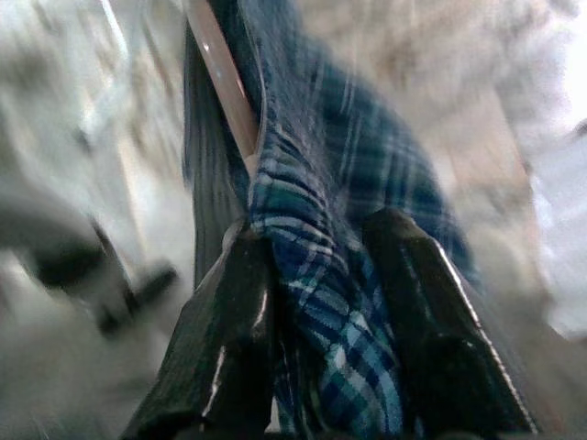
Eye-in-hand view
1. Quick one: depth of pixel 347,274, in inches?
2.9 in.
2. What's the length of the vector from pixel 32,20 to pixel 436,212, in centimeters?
144.1 cm.
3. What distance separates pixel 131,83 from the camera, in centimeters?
107.0 cm.
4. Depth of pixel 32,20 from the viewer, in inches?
44.9 in.
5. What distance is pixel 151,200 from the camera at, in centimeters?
93.4 cm.
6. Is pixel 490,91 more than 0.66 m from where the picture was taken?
Yep.
